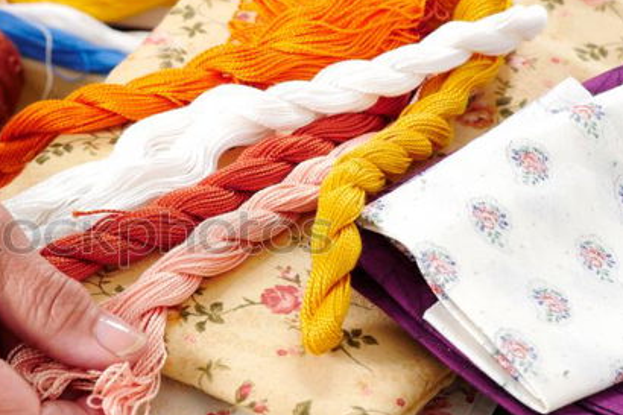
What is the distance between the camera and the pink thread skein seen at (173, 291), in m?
Around 0.56 meters.
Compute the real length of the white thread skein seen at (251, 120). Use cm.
It's about 18 centimeters long.
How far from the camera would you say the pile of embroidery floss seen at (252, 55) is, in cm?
It's about 62 centimeters away.
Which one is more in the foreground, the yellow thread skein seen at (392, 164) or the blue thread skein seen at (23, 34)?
The yellow thread skein is closer.
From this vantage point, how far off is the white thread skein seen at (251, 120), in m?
It's roughly 0.60 meters from the lens.
